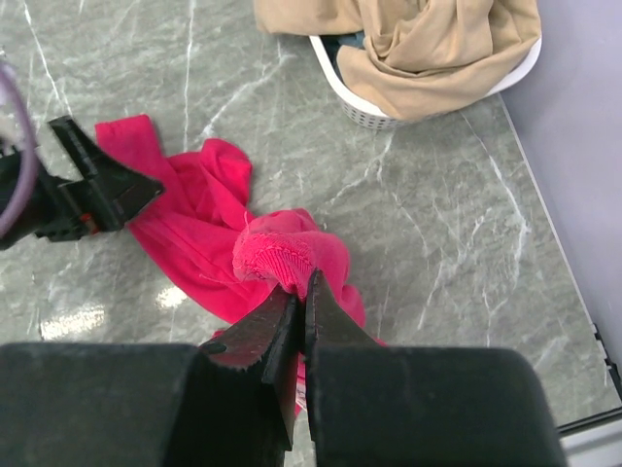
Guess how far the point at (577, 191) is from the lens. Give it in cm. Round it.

43 cm from the camera.

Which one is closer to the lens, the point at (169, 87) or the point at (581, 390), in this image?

The point at (581, 390) sits closer.

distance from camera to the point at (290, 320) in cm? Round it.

The camera is 9 cm from the point at (290, 320).

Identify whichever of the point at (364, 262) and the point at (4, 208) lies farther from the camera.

The point at (364, 262), I'd say.

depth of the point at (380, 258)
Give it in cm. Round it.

About 44 cm.

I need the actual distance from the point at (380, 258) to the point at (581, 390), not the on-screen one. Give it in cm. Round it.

Best guess: 26 cm.

